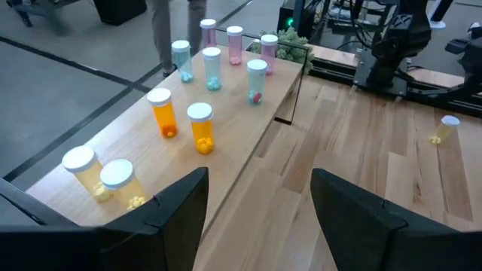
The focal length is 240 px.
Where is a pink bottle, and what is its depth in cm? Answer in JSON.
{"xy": [235, 30], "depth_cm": 40.4}
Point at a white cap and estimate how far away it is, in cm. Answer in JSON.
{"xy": [199, 109], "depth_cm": 26.2}
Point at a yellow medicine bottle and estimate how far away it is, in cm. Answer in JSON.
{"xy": [80, 162], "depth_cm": 21.1}
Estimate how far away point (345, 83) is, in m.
0.653
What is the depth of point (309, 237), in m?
0.374
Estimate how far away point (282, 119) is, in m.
0.557
